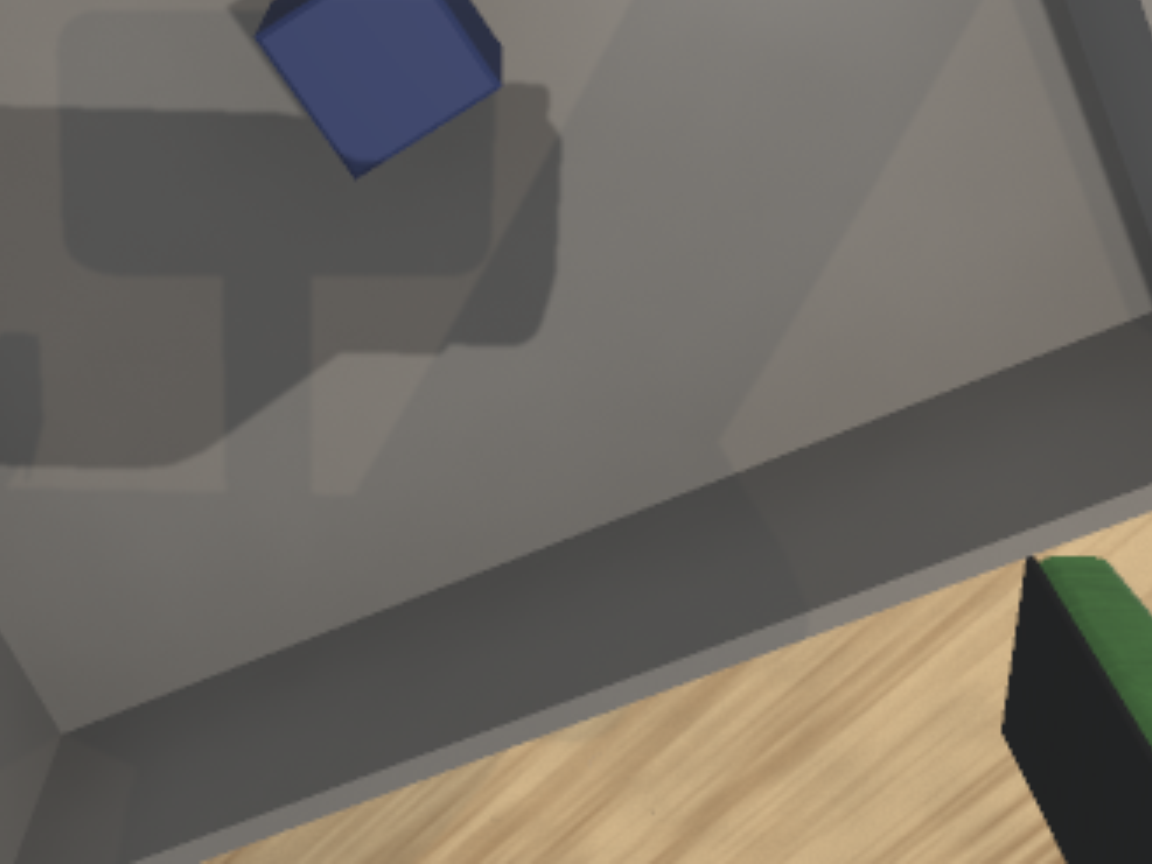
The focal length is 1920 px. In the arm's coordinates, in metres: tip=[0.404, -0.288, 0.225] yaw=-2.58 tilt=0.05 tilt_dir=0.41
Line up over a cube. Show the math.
Cube: at (383, 47)
Going straight down, the gripper lands at: (449, 82)
Gap right in the image: about -0.012 m
Gap up in the image: about 0.006 m
Image right, in the arm's axes = (cos(yaw), sin(yaw)) = (cos(-2.58), sin(-2.58)) = (-0.846, -0.533)
Image up, in the arm's axes = (-sin(yaw), cos(yaw)) = (0.533, -0.846)
Move = gap right * image right + gap up * image up = -0.012 * (-0.846, -0.533) + 0.006 * (0.533, -0.846) = (0.013, 0.001) m
Target = tip + move = (0.404, -0.288) + (0.013, 0.001) = (0.417, -0.287) m
Length of the move = sqrt(0.013^2 + 0.001^2) = 0.013 m
Lined up already (within 0.02 m)? 0.013 < 0.02, so yes
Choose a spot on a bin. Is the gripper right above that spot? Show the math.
Bin: at (127, 274)
Going straight down, the gripper lands at: (449, 82)
Gap right in the image: about -0.065 m
Gap up in the image: about -0.050 m
Image right, in the arm's axes = (cos(yaw), sin(yaw)) = (cos(-2.58), sin(-2.58)) = (-0.846, -0.533)
Image up, in the arm's axes = (-sin(yaw), cos(yaw)) = (0.533, -0.846)
Move = gap right * image right + gap up * image up = -0.065 * (-0.846, -0.533) + (-0.050) * (0.533, -0.846) = (0.028, 0.077) m
Target = tip + move = (0.404, -0.288) + (0.028, 0.077) = (0.432, -0.211) m
Length of the move = sqrt(0.028^2 + 0.077^2) = 0.082 m
Lined up (within 0.02 m)? 0.082 >= 0.02, so no
